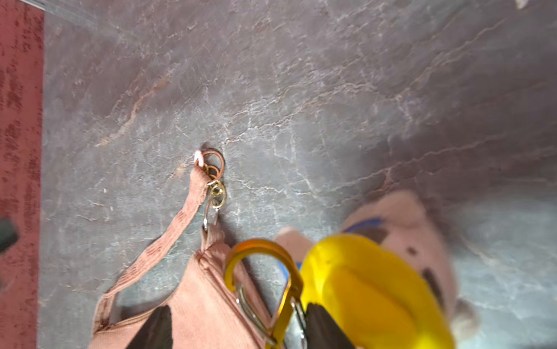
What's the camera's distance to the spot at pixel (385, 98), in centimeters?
approximately 19.4 cm

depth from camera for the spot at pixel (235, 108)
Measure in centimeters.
approximately 25.0 cm

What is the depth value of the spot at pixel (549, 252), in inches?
approximately 6.3 in

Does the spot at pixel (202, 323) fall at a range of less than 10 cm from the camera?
no

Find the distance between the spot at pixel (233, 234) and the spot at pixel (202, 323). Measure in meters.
approximately 0.078 m

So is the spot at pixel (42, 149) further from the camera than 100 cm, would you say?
no

